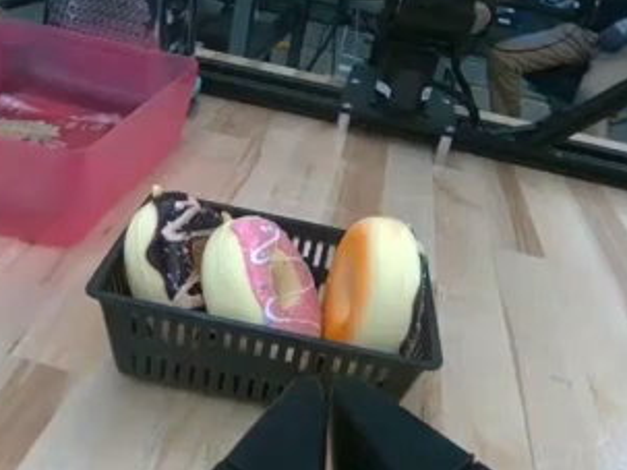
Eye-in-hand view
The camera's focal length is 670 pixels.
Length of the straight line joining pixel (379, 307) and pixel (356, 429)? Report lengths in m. 0.218 m
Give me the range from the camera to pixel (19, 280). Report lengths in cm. 37.0 cm
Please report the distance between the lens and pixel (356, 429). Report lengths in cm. 8.5 cm
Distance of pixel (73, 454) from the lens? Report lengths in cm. 27.0 cm
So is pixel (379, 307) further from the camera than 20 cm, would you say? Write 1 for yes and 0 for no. 1
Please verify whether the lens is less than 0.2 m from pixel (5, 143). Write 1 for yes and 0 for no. 0
